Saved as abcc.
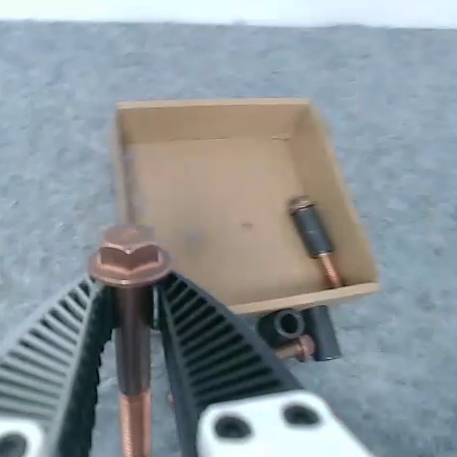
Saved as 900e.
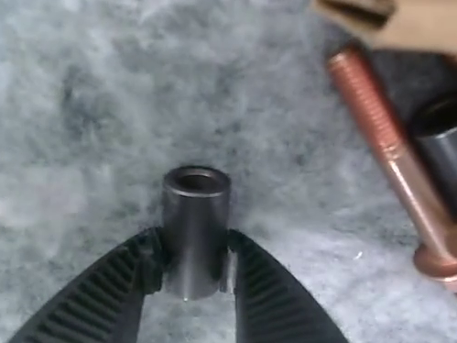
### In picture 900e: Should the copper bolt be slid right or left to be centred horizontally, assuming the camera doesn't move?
Left.

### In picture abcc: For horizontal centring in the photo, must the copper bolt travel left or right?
Right.

